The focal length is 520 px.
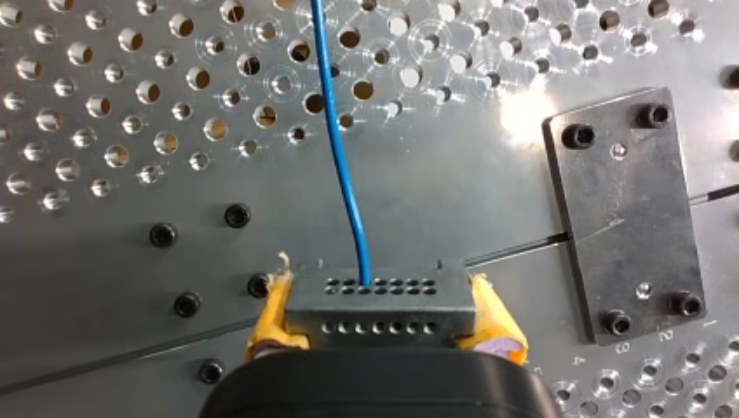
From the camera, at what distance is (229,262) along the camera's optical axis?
216 millimetres

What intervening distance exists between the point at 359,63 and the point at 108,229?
120mm

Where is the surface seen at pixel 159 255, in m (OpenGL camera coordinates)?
(-0.086, -0.013, -0.214)

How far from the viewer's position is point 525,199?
0.714 feet

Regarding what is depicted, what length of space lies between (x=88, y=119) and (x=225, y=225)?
0.215 feet

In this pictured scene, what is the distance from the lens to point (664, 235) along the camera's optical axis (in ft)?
0.717

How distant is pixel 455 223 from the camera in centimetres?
21.8

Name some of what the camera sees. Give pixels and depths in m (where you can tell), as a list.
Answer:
- black plate (624, 213): 0.216 m
- cable (340, 147)
- grey connector (384, 319): 0.114 m

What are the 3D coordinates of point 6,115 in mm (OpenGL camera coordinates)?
(-140, 41, -202)

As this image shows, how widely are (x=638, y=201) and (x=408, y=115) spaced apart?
0.100 m

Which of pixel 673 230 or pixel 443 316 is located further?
pixel 673 230

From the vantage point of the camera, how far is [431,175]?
0.701 ft

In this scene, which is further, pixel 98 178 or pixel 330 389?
pixel 98 178

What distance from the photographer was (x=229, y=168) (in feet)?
0.687

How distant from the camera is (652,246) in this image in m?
0.219

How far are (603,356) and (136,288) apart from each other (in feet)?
0.659

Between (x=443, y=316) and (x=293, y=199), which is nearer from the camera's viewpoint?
(x=443, y=316)

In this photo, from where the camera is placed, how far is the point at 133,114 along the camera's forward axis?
0.669 feet
